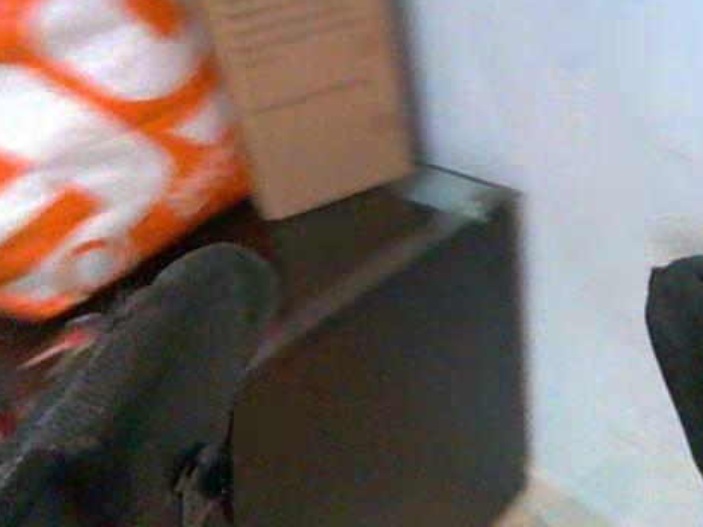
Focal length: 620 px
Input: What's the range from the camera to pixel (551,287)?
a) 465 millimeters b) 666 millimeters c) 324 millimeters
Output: b)
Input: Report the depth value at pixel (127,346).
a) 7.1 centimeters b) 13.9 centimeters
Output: a)
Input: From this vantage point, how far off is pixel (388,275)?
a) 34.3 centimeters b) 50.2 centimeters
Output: b)
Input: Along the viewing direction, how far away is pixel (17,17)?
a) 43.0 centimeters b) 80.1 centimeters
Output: a)
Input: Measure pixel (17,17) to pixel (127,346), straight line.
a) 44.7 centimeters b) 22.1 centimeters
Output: a)
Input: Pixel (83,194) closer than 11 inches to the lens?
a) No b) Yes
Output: a)
